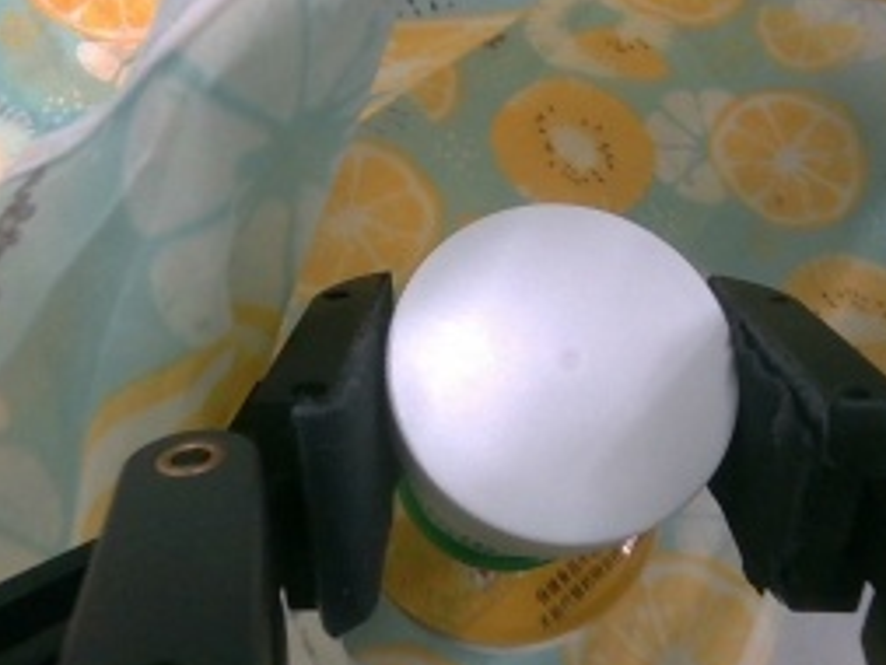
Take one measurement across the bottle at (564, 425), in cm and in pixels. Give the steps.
Real size ~ 3.7 cm
Edges: (393, 425), (733, 425)
Apparent size = 733 - 393 = 340 px
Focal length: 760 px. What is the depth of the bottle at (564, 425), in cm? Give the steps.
Distance from the camera = focal length * real size / apparent size = 760 * 3.7 / 340 = 8.3 cm
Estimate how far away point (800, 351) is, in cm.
8.2
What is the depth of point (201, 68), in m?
0.09
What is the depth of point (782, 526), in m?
0.08
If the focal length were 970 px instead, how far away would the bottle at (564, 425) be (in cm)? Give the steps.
Distance from the camera = focal length * real size / apparent size = 970 * 3.7 / 340 = 10.6 cm
